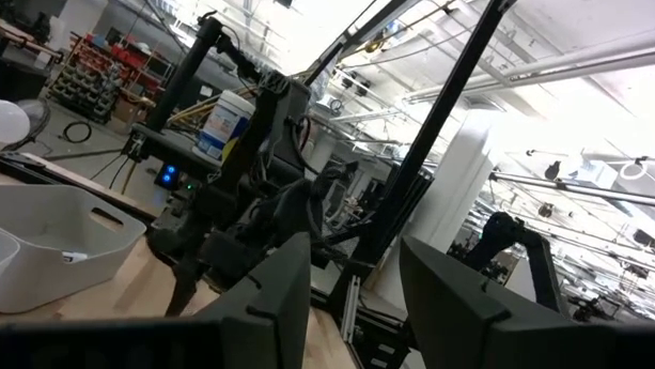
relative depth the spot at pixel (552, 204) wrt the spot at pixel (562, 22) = 2.14 meters
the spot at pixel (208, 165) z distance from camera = 1.22 meters
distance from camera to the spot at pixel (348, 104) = 5.40 meters
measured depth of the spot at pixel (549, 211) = 4.92 meters
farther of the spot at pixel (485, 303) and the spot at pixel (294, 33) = The spot at pixel (294, 33)
